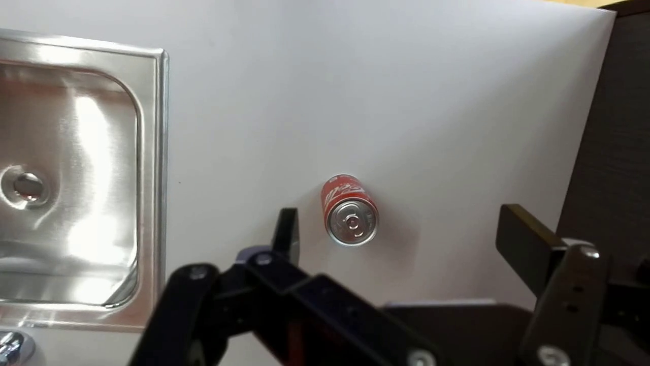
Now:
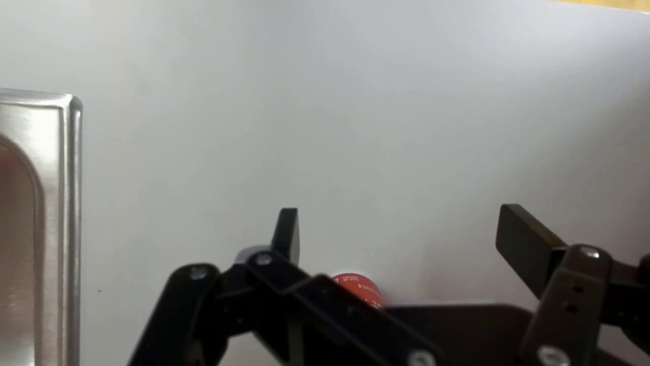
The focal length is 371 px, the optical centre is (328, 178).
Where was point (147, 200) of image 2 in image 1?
[212, 121]
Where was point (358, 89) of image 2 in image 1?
[354, 48]
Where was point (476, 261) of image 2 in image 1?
[429, 168]
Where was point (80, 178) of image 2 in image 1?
[168, 106]
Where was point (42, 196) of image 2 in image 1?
[142, 118]
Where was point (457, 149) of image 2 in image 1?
[419, 91]
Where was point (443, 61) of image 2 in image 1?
[412, 30]
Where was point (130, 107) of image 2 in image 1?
[201, 57]
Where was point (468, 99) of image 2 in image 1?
[428, 57]
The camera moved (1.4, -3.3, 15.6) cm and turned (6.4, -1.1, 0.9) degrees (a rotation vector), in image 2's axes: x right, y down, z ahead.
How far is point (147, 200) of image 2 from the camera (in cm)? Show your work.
In image 1: (212, 121)
Lens distortion: small
With the camera's turn undone = (212, 121) rotated by (-6.4, 1.1, -0.9) degrees = (220, 165)
Parallax in x = 220 − 147 = 73 px
Pixels from centre = 220 − 328 = -108 px
Depth = (focal length × move right − pixels from centre × move ahead) / parallax = (371 × 1.4 − (-108) × 15.6) / 73 = (519.4 − (-1684.8)) / 73 = 2204.2 / 73 = 30.2 cm
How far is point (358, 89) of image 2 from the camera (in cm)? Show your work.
In image 1: (354, 48)
Lens distortion: small
With the camera's turn undone = (354, 48) rotated by (-6.4, 1.1, -0.9) degrees = (359, 92)
Parallax in y = 92 − 89 = 3 px, too small to triangulate
Depth ≈ 29.4 cm
